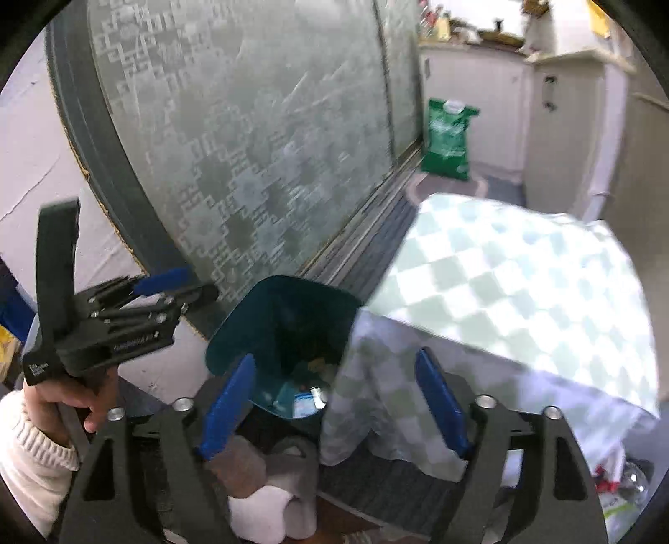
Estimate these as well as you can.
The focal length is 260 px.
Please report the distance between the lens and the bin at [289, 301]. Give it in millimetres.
487
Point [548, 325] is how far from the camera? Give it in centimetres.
14.0
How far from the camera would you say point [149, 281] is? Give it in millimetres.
199
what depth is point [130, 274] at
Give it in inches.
9.6
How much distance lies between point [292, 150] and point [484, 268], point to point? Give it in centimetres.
44.7
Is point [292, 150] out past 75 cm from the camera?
nope
